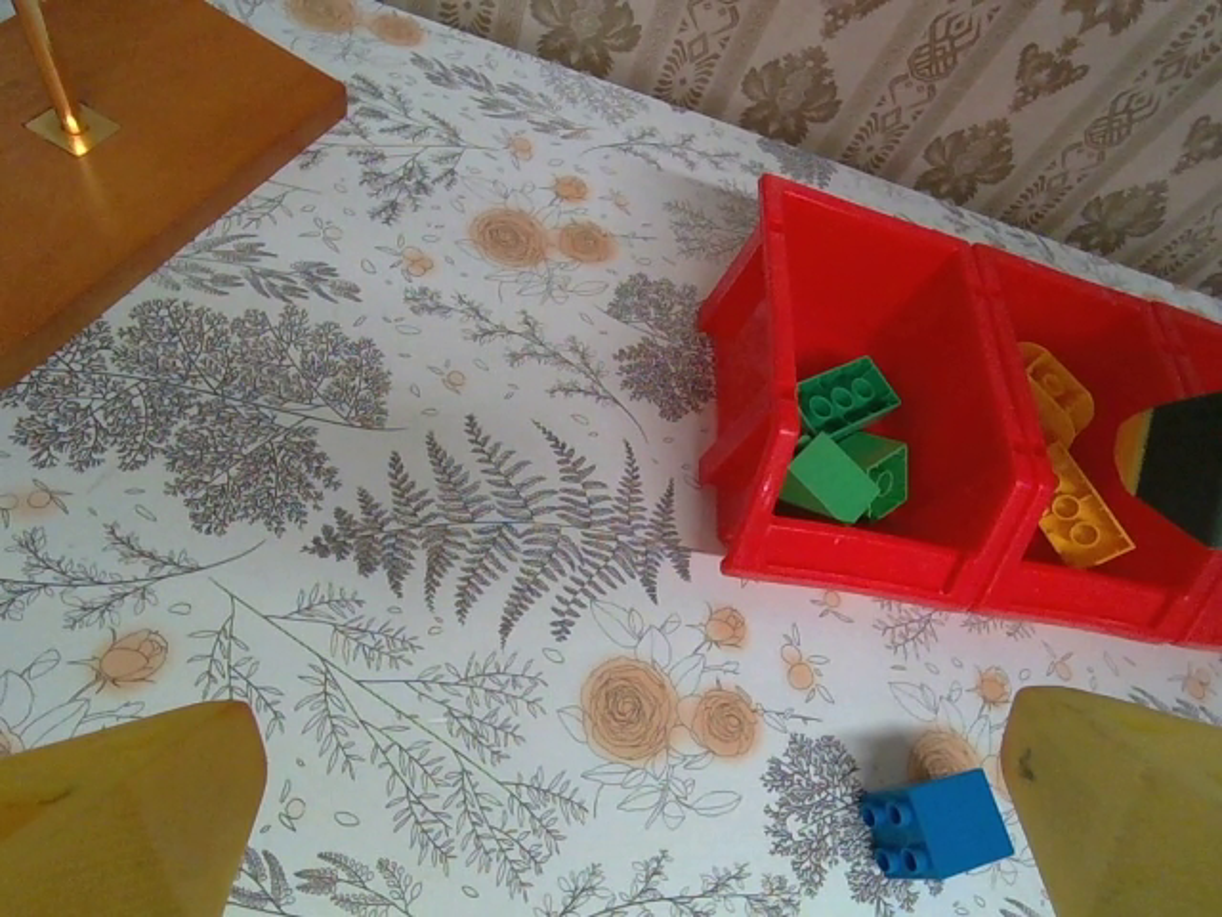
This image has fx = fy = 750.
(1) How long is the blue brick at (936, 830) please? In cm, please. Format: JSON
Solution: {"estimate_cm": 4.8}
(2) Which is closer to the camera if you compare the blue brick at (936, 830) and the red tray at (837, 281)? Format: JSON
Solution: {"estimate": "blue brick"}
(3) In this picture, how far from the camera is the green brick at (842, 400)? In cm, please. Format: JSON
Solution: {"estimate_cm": 37.6}
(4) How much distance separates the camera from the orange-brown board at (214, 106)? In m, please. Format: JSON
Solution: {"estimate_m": 0.341}
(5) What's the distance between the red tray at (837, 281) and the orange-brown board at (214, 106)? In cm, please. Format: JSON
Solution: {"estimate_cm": 31.4}
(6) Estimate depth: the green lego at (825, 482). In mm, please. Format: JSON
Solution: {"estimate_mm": 331}
